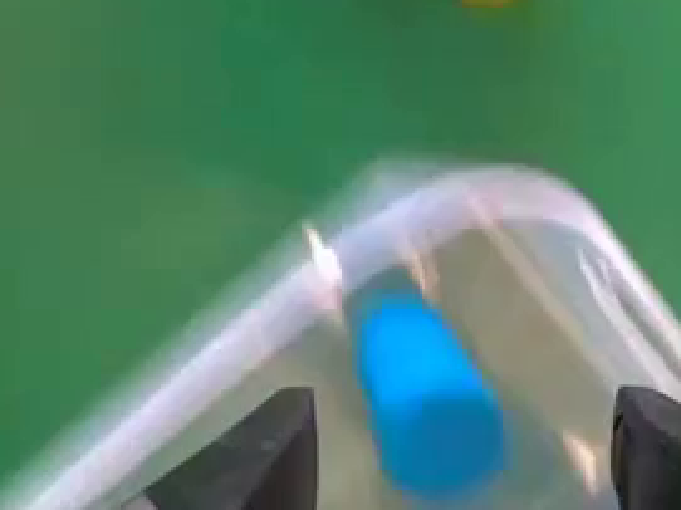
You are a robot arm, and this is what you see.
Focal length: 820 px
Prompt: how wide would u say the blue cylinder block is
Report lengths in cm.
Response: 2.8 centimetres

